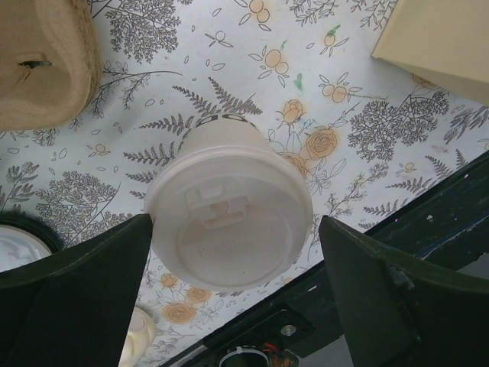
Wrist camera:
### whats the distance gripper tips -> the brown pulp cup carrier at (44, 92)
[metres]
0.140 metres in a straight line.

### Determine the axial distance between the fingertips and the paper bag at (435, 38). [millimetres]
Around 86 millimetres forward.

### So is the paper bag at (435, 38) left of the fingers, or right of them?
I'd say right.

